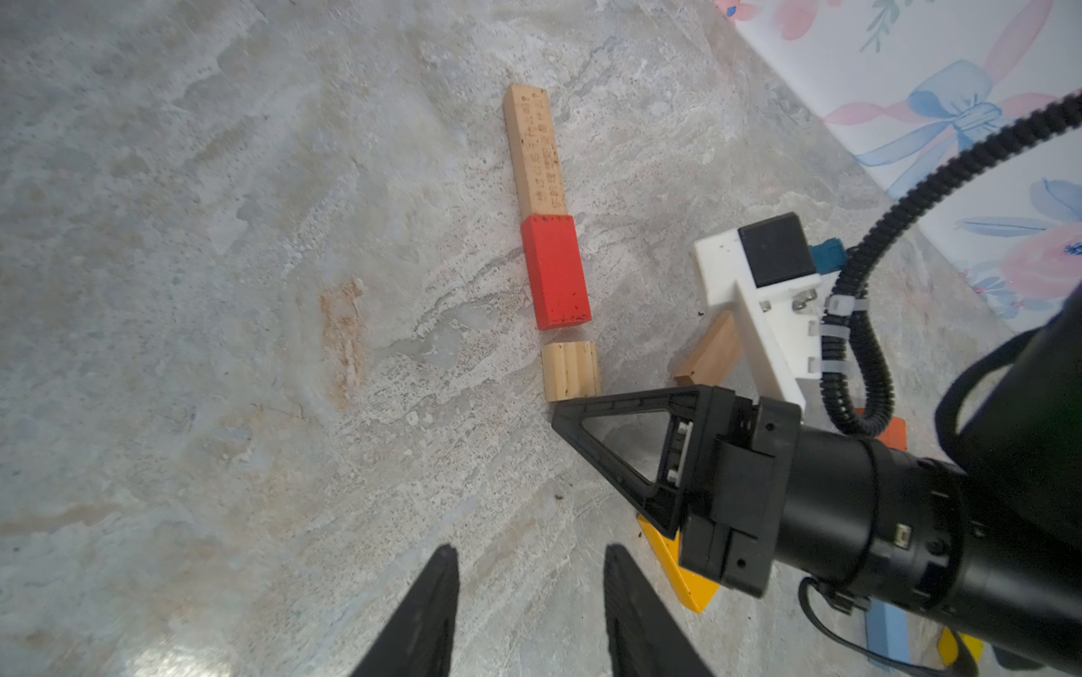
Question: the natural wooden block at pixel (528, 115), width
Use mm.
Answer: 27

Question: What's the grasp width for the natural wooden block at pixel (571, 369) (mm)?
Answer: 32

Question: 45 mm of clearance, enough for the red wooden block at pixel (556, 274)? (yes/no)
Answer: yes

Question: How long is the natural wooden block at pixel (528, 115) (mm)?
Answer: 73

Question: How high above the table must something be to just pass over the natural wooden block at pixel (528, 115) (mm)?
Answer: 16

